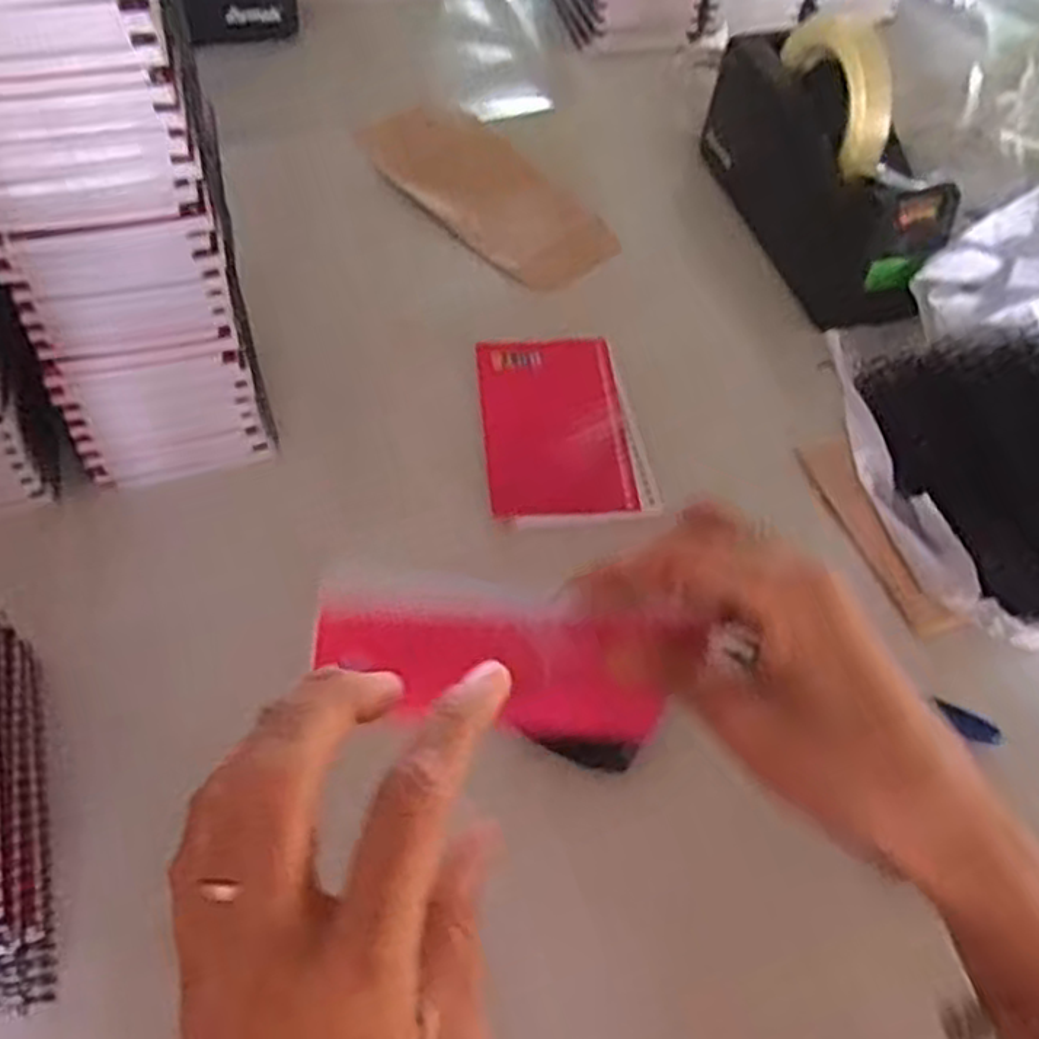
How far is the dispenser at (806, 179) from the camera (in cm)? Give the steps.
Edge pixels: (757, 34), (906, 319)
Actual span ≈ 20.5 cm
Span in the image = √((906 − 757)² + (319 − 34)²) = 322 px
Focal length ≈ 970 px
Distance = focal length × actual span ÷ span in the image = 970 × 20.5 ÷ 322 = 61.8 cm
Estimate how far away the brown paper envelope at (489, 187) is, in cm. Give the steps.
Edge pixels: (387, 115), (583, 276)
Actual span ≈ 17.6 cm
Span in the image = √((583 − 387)² + (276 − 115)²) = 254 px
Distance = focal length × actual span ÷ span in the image = 970 × 17.6 ÷ 254 = 67.2 cm
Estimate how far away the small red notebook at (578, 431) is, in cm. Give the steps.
Edge pixels: (568, 338), (568, 523)
Actual span ≈ 10.5 cm
Span in the image = 523 − 338 = 185 px
Distance = focal length × actual span ÷ span in the image = 970 × 10.5 ÷ 185 = 55.1 cm
